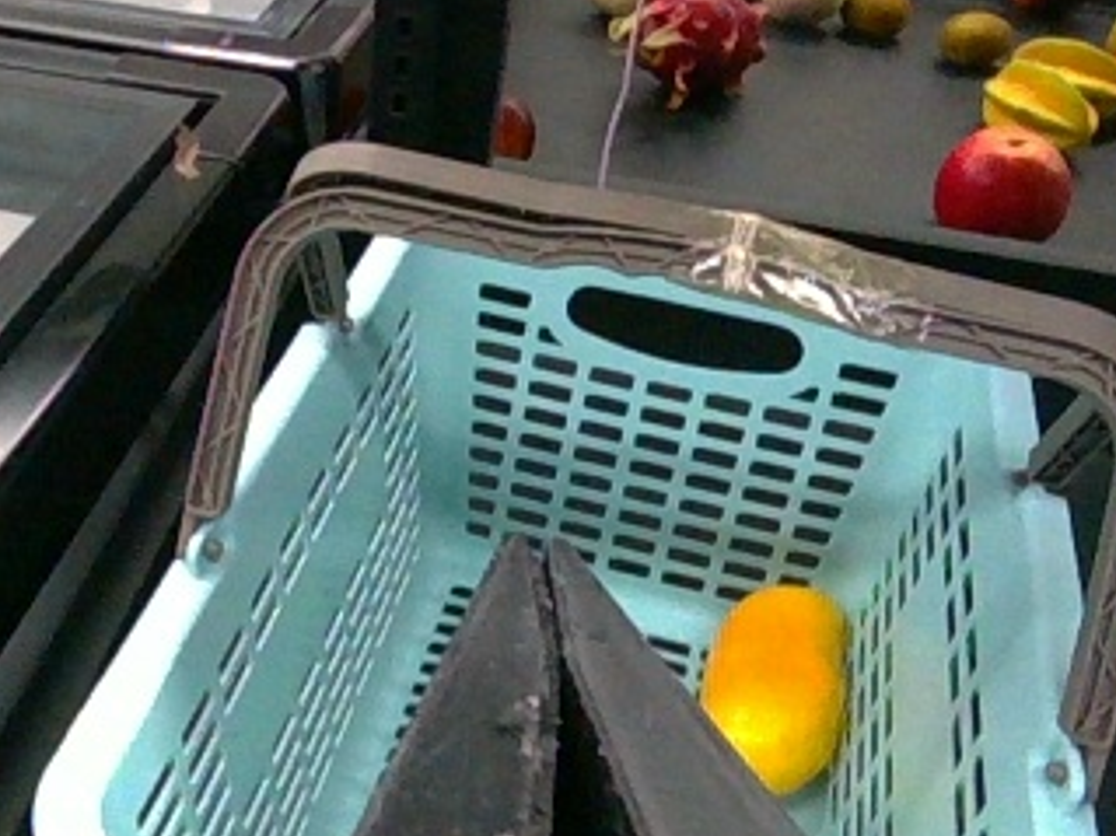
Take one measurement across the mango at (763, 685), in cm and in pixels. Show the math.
True size ~ 6.3 cm
Edge pixels: (702, 679), (848, 695)
Size in pixels = sqrt((848 - 702)**2 + (695 - 679)**2) = 147 px
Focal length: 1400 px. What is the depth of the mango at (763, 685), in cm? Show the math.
Distance = focal length * true size / size in pixels = 1400 * 6.3 / 147 = 60.0 cm
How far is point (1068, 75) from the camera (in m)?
1.219
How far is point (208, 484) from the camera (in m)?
0.452
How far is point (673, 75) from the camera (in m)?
1.218
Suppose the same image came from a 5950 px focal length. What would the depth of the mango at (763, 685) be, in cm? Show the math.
Distance = focal length * true size / size in pixels = 5950 * 6.3 / 147 = 255.0 cm
